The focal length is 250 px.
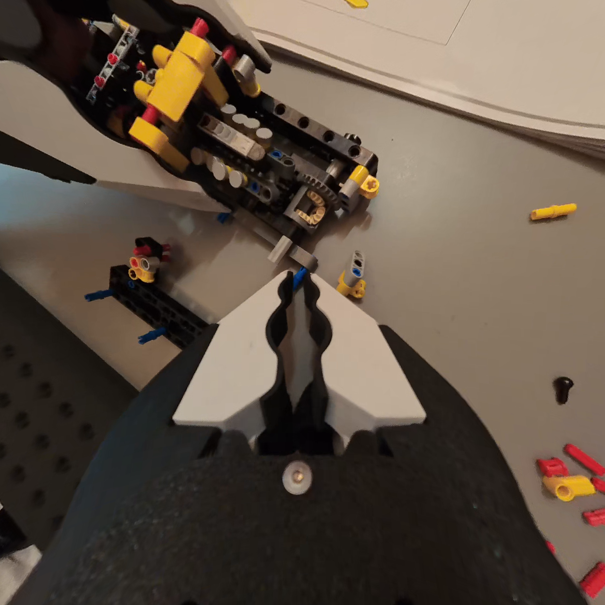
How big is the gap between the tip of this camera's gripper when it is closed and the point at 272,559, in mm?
125

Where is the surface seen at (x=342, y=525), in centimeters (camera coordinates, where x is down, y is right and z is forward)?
(3.8, 0.7, 4.3)

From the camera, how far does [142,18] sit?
0.118 meters

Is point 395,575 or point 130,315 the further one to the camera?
point 130,315

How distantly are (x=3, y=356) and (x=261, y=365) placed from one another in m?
0.216

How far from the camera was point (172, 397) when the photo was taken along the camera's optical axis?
0.069 meters

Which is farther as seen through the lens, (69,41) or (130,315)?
(130,315)

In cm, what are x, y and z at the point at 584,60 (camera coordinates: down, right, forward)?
(-12.1, 14.1, 12.6)

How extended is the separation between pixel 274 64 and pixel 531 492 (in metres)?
0.283

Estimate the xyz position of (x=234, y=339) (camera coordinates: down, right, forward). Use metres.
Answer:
(0.013, -0.024, 0.089)

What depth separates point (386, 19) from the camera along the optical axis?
0.149 metres

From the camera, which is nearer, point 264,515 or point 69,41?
point 264,515

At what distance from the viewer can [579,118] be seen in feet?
0.405

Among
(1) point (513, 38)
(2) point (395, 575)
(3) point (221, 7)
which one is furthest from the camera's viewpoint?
(1) point (513, 38)

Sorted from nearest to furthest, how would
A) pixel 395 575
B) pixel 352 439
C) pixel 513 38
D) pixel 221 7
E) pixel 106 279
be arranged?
pixel 395 575 → pixel 352 439 → pixel 221 7 → pixel 513 38 → pixel 106 279

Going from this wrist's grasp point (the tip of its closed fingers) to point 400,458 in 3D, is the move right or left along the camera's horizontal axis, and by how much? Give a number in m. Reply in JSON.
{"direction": "right", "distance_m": 0.022}

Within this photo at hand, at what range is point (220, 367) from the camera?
78 millimetres

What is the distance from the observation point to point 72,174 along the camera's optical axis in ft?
0.344

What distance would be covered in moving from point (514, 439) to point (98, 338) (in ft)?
0.867

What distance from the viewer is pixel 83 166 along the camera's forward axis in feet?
0.346

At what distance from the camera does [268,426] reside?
7.4 cm

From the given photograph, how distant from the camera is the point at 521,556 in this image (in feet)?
0.140

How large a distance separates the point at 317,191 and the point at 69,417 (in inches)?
8.06

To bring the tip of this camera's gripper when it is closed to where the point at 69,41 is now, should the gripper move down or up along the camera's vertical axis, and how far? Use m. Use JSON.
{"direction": "up", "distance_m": 0.109}

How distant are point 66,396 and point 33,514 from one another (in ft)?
0.227

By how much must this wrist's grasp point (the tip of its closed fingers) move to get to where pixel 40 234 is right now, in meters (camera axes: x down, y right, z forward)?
(-0.039, -0.208, 0.051)

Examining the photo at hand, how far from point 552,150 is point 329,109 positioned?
12.2 centimetres
